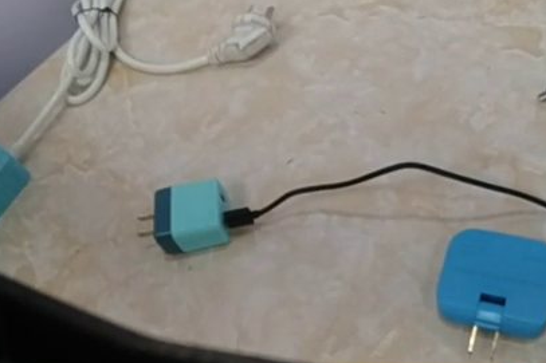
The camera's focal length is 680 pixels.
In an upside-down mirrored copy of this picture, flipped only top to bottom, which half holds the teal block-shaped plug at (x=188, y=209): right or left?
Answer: left
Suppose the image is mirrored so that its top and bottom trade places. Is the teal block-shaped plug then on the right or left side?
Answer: left
